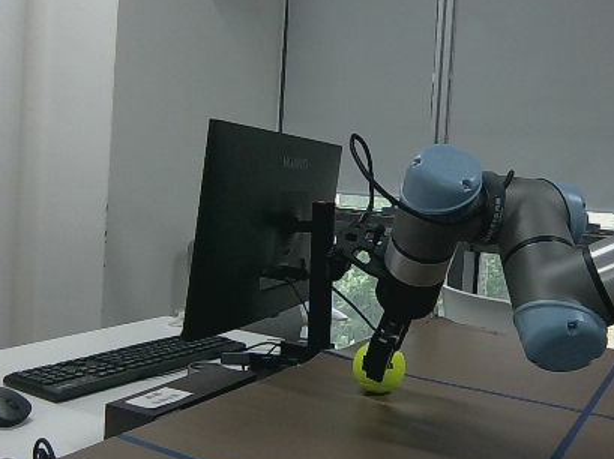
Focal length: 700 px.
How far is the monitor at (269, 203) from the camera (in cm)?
116.1
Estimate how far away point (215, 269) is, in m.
1.005
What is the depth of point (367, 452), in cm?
71.1
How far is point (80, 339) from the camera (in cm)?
145.8
